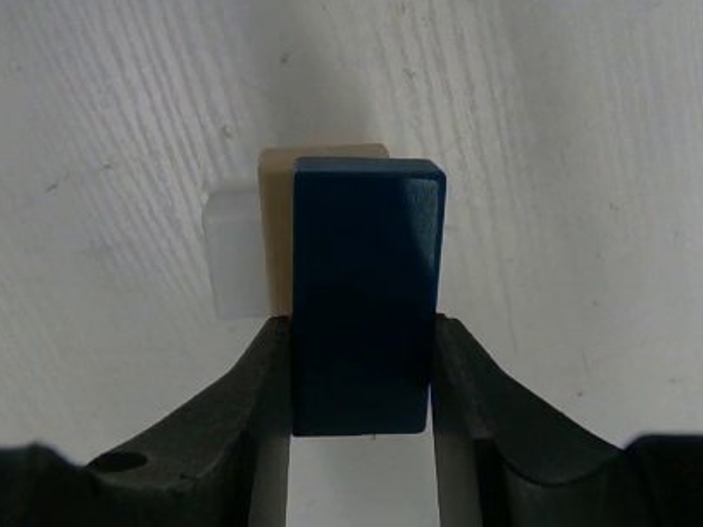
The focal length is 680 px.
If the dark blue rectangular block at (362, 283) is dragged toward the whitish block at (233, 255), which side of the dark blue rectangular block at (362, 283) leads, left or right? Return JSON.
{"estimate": "left"}
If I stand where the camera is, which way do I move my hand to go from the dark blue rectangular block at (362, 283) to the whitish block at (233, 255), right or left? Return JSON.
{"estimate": "left"}
